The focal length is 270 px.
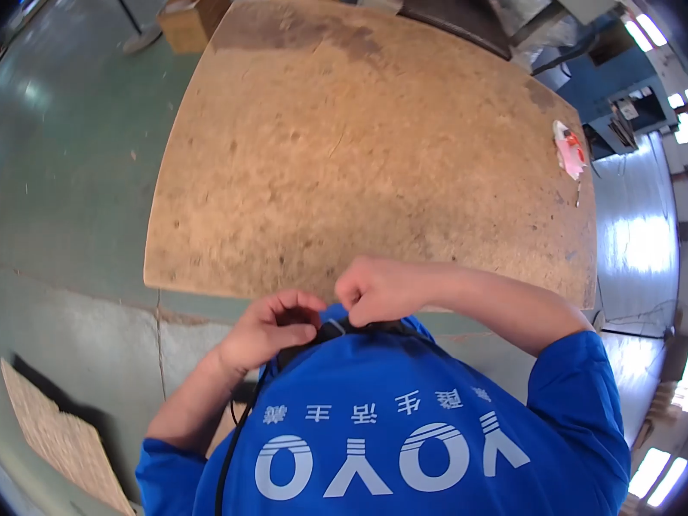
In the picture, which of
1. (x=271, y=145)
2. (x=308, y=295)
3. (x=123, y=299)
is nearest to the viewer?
(x=308, y=295)

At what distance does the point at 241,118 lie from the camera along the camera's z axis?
1.771 ft

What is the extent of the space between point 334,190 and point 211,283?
33.6 centimetres

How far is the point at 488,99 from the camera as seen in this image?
67.3 centimetres

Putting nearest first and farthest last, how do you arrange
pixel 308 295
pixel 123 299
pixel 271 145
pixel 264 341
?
pixel 264 341 < pixel 308 295 < pixel 271 145 < pixel 123 299

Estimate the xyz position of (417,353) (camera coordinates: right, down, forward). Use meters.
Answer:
(0.081, 0.104, 0.268)

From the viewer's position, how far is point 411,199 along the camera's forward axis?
1.990ft

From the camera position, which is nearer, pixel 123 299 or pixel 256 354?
pixel 256 354

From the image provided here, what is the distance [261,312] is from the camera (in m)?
0.29

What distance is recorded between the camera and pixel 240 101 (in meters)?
0.54

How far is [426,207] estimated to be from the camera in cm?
61.6

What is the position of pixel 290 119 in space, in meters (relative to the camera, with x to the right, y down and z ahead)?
(-0.124, -0.333, 0.561)

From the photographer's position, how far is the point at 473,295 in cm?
24.9

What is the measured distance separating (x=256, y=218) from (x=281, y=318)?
287 mm

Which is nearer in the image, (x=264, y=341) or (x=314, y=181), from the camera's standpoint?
(x=264, y=341)

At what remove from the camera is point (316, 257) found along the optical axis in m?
0.56

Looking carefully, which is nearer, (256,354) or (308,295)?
(256,354)

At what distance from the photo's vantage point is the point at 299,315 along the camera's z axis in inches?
12.94

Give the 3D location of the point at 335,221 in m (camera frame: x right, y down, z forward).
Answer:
(-0.017, -0.079, 0.570)

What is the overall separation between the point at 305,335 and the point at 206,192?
420mm

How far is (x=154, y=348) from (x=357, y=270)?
1441 millimetres

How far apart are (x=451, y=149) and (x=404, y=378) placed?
24.35 inches

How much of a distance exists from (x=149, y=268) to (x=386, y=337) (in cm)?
53.4
